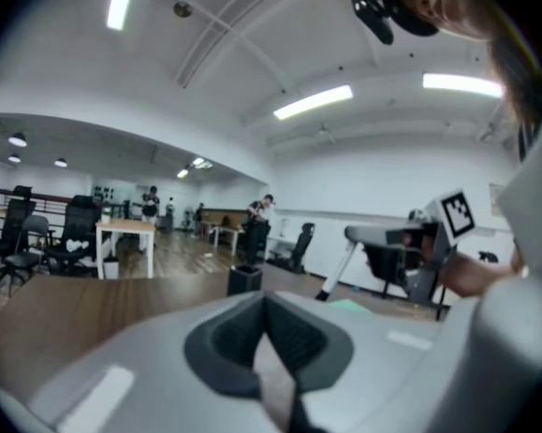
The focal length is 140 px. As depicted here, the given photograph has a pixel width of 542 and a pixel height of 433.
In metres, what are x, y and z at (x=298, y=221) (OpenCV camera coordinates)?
(0.664, 0.113, 3.419)

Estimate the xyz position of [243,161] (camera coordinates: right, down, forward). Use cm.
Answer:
(-62.3, -129.8, 315.2)

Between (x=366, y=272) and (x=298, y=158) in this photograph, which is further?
(x=298, y=158)

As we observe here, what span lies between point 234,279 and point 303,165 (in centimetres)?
346.6

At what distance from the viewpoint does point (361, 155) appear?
2.564 meters

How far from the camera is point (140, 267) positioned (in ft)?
5.828

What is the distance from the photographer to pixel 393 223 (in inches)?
83.89

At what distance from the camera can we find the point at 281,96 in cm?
224.4

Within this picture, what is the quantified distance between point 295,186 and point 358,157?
1593 mm

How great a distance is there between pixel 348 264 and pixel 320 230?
0.919 metres

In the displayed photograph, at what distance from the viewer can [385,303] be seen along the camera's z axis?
18.70 inches

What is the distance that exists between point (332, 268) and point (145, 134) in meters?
4.232

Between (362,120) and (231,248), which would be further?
(231,248)

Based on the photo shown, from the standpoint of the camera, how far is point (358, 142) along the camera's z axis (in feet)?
8.536

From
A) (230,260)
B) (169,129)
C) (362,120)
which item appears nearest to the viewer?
(169,129)

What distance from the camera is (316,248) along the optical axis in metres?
3.035

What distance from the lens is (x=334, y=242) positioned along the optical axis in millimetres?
2804

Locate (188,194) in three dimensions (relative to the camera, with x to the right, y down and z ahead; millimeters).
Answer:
(-3758, -1018, 5848)

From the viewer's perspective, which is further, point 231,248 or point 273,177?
point 231,248

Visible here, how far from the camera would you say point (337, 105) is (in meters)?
2.131

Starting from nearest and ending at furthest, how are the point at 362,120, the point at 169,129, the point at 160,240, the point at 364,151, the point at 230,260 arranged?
the point at 169,129 → the point at 362,120 → the point at 364,151 → the point at 230,260 → the point at 160,240

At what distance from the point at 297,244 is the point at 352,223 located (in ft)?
4.806

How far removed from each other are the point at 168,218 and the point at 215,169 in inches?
116.33
